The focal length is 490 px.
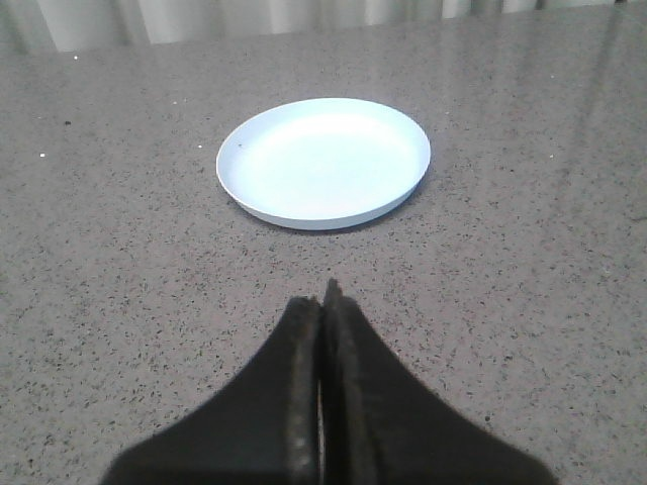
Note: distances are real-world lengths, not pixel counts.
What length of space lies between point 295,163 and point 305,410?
384mm

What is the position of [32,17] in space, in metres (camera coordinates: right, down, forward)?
(-0.386, -0.268, 0.662)

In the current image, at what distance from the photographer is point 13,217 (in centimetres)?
41.8

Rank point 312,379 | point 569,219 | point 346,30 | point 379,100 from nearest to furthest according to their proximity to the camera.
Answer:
point 312,379 < point 569,219 < point 379,100 < point 346,30

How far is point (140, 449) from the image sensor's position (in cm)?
6.0

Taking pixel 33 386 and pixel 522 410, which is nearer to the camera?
pixel 522 410

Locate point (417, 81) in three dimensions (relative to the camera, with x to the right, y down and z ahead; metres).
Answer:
(0.102, -0.153, 0.549)

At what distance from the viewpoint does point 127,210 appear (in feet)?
1.36

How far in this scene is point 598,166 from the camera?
0.41 meters

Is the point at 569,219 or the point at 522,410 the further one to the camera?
the point at 569,219

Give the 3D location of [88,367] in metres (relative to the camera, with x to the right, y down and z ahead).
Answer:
(-0.143, 0.089, 0.303)

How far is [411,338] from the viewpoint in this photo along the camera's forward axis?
30.1 centimetres

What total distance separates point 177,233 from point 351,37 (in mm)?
393

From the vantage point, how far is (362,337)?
0.10m

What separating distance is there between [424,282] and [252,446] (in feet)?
0.93

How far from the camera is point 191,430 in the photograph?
65 millimetres

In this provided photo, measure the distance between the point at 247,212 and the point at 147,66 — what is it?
13.27 inches

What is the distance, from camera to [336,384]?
0.09 meters

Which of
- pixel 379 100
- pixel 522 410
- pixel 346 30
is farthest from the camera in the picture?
pixel 346 30

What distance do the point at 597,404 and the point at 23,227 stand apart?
16.70 inches

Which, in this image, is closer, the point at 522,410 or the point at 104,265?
the point at 522,410

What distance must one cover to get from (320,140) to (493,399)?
28.4cm

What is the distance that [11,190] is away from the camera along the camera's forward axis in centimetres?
44.7
